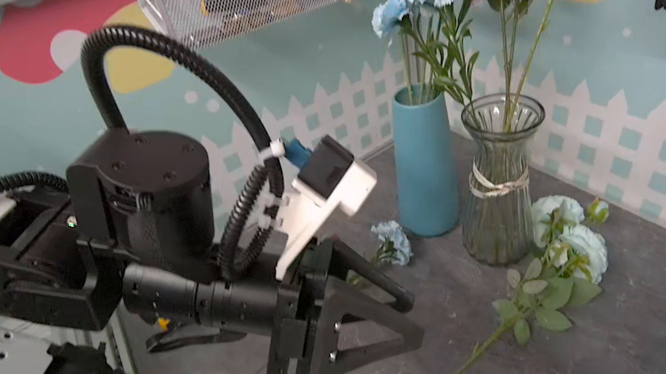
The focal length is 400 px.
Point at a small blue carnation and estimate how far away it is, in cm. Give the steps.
Pixel: (393, 239)
Edges: (389, 220), (395, 264)
Size in the image = √((395 − 389)² + (264 − 220)²) = 44 px
Real size ≈ 6.9 cm
Depth = focal length × real size ÷ size in the image = 400 × 6.9 ÷ 44 = 62.7 cm
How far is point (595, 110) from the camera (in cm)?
67.0
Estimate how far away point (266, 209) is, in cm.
27.4
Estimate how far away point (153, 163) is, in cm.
23.6
